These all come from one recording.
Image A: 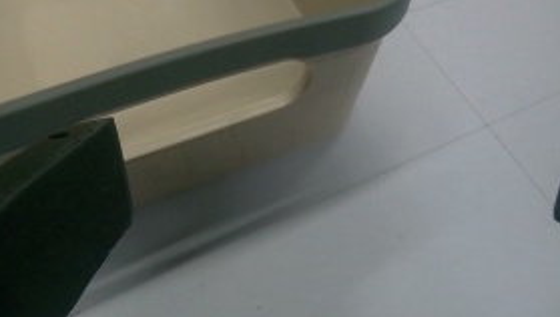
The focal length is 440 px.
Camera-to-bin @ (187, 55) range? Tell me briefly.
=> Roughly 13.2 centimetres from the viewpoint.
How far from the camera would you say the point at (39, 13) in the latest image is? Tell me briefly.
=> Close to 25.9 centimetres.
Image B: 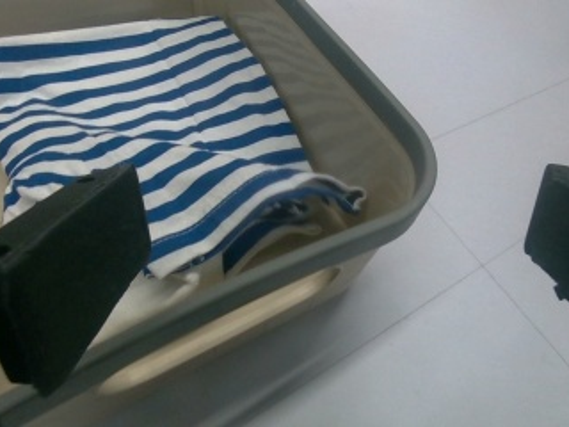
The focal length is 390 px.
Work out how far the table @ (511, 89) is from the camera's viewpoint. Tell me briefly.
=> Close to 31.4 centimetres.
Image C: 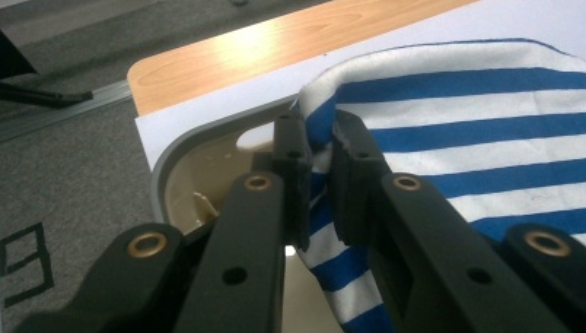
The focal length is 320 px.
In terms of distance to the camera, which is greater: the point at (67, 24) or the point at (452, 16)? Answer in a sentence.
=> The point at (67, 24) sits farther back.
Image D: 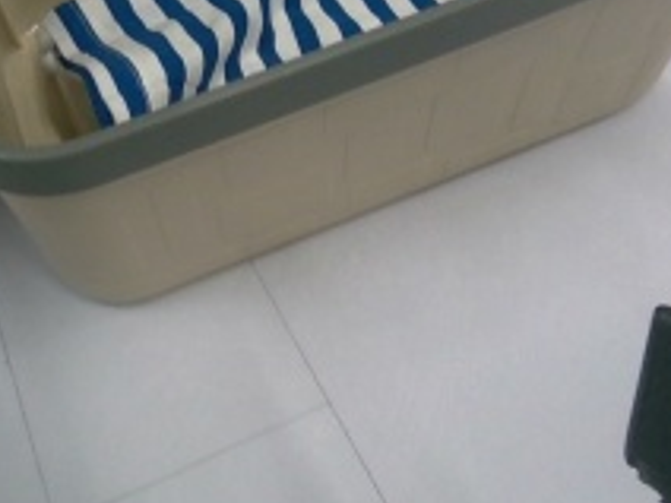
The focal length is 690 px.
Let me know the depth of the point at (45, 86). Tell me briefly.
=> About 29.0 centimetres.
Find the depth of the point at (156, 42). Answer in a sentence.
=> I'd say 23.8 centimetres.
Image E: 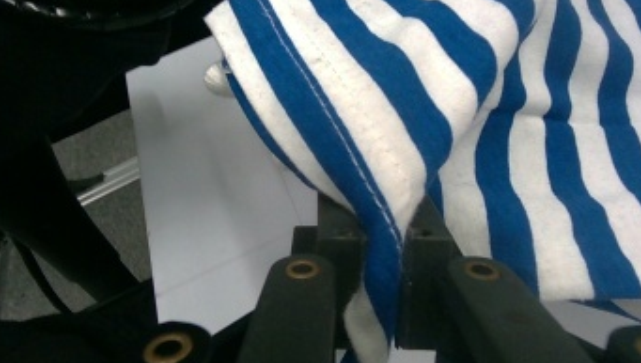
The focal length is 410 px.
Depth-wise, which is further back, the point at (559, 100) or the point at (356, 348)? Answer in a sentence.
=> The point at (559, 100), it's more distant.
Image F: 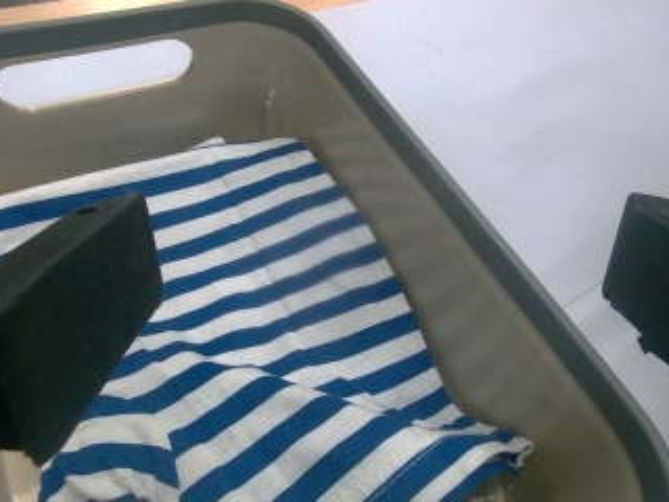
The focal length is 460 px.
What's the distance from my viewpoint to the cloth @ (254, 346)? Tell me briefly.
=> Roughly 19.3 centimetres.
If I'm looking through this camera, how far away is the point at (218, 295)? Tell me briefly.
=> 20.6 centimetres or so.
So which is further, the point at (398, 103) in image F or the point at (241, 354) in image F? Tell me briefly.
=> The point at (398, 103) in image F, I'd say.
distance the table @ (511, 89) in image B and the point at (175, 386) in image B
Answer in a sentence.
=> It's about 33.3 centimetres.
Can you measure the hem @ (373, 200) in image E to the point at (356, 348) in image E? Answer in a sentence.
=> The distance is about 2.9 centimetres.
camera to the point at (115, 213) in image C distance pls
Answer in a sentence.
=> The point at (115, 213) in image C sits about 98.6 centimetres away.
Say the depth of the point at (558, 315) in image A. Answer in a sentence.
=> The point at (558, 315) in image A sits about 18.1 centimetres away.
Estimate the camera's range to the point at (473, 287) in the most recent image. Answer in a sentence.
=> It's about 17.3 centimetres away.
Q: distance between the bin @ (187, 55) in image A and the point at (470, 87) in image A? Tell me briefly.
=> Best guess: 17.8 centimetres.
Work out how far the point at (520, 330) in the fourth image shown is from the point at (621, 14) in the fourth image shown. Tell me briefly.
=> Just about 10.3 centimetres.
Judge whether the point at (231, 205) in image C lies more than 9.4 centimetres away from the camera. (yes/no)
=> no
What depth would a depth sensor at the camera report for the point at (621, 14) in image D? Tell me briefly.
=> 23.2 centimetres, roughly.
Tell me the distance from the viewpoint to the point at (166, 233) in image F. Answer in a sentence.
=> It's 22.0 centimetres away.
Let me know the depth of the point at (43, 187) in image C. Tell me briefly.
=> Approximately 102.6 centimetres.
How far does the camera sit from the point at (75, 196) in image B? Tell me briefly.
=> About 7.4 centimetres from the camera.
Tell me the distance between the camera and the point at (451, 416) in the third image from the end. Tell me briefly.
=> Roughly 21.7 centimetres from the viewpoint.
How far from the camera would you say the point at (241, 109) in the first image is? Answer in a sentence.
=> The depth is 16.8 centimetres.
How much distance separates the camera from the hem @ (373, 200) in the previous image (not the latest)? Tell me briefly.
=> Approximately 8.2 centimetres.
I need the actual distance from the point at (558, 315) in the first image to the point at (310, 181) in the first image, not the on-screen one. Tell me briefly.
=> 12.7 centimetres or so.
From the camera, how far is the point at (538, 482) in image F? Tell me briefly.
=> About 16.8 centimetres from the camera.
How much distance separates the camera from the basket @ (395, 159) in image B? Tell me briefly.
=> About 16.5 centimetres.
